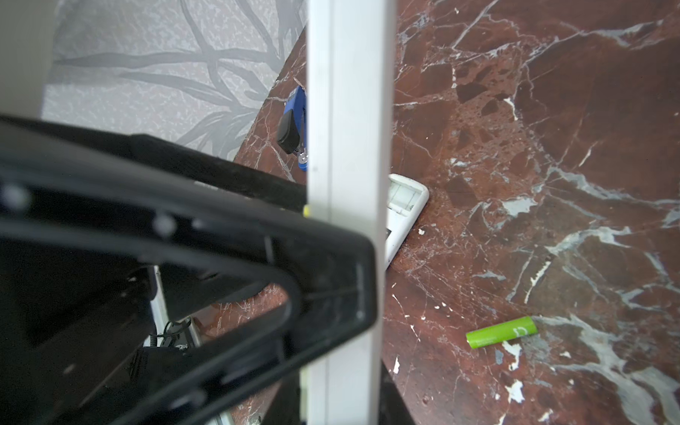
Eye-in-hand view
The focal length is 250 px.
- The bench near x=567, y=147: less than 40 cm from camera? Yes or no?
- yes
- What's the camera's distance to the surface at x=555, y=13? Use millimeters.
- The camera is 248 mm from the surface at x=555, y=13.
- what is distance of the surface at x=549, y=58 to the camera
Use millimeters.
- Its depth is about 236 mm.
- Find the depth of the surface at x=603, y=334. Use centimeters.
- Somewhere near 15.5 cm.
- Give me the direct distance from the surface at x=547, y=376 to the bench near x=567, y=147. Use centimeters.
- approx 15.5 cm
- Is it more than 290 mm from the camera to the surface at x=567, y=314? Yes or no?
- no
